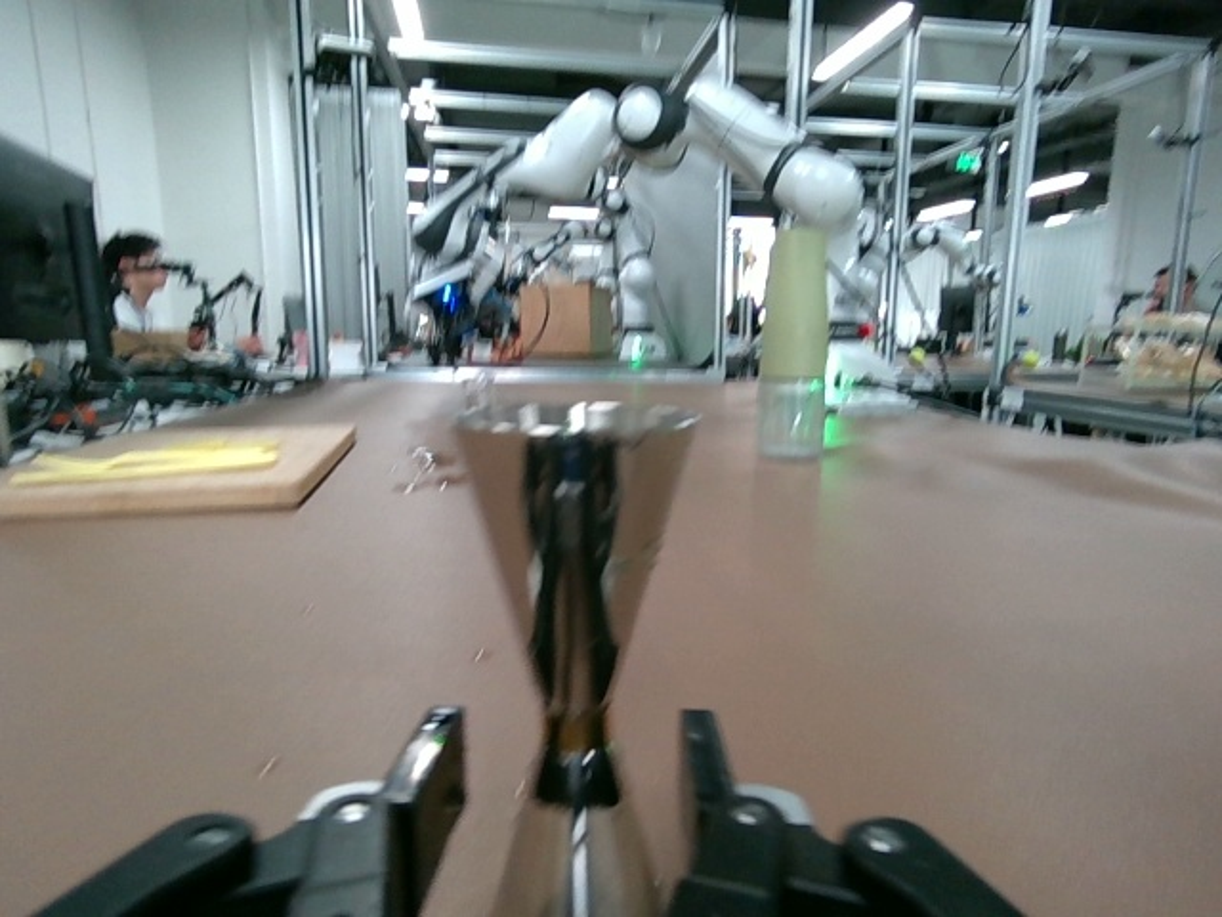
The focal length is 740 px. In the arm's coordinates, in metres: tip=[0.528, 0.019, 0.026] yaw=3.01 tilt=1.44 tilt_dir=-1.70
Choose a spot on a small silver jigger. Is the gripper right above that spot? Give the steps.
Small silver jigger: at (575, 478)
Where the gripper would land: (570, 746)
Offset right in the picture: about 0.003 m
Offset up in the picture: about -0.022 m (as if seen from straight overhead; perspective puts the point's pixel above the landing spot)
Picture right, in the arm's axes = (cos(yaw), sin(yaw)) = (cos(3.01), sin(3.01)) = (-0.991, 0.131)
Picture up, in the arm's axes = (-sin(yaw), cos(yaw)) = (-0.131, -0.991)
Move = offset right * picture right + offset up * picture up = 0.003 * (-0.991, 0.131) + (-0.022) * (-0.131, -0.991) = (0.000, 0.022) m
Goal = tip + move = (0.528, 0.019) + (0.000, 0.022) = (0.528, 0.041) m
Distance to move = sqrt(0.000^2 + 0.022^2) = 0.022 m
Lined up (within 0.02 m)? 0.022 >= 0.02, so no
